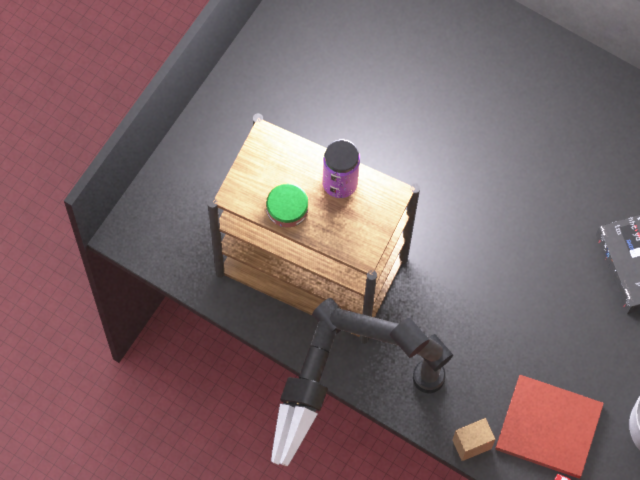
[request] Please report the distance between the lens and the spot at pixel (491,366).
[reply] 4.05 m
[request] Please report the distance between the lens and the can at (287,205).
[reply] 3.68 m
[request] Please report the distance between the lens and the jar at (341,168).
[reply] 3.59 m
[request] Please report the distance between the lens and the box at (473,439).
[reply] 3.90 m
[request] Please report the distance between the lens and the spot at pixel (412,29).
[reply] 4.33 m
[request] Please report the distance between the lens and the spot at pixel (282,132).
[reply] 3.77 m
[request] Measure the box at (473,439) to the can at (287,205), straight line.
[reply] 0.66 m
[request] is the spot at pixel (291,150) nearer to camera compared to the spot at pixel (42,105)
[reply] yes
